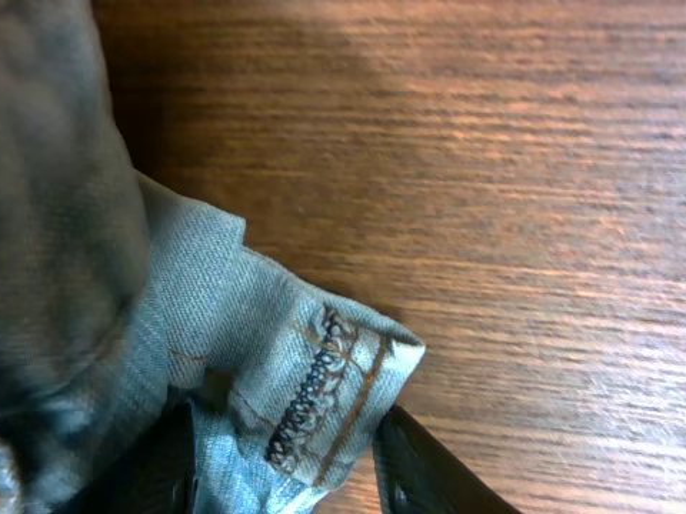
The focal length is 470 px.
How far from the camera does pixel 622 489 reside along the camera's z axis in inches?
3.92

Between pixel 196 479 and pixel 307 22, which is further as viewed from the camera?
pixel 196 479

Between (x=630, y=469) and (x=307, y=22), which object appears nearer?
(x=307, y=22)

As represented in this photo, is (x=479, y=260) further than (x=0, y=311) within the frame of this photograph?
Yes

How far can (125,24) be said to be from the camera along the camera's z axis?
0.079 metres

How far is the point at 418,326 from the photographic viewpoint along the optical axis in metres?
0.092

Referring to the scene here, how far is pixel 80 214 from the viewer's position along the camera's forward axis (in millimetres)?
77

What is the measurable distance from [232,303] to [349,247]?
0.025m

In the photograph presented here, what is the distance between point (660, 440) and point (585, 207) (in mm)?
49

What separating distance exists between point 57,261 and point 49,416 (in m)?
0.028

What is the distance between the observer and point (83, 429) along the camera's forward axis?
3.13 inches

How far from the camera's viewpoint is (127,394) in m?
0.085

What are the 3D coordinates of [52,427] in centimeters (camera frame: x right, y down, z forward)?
(-5.1, 3.0, 7.7)

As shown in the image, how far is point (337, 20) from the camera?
0.253ft

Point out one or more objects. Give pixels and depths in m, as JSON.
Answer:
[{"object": "jeans", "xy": [327, 379], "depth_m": 0.091}]

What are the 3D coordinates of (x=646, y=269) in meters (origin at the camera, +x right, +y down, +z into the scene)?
(0.052, 0.002, 0.086)

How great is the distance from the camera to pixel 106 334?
8.2 cm

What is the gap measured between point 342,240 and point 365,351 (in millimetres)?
22
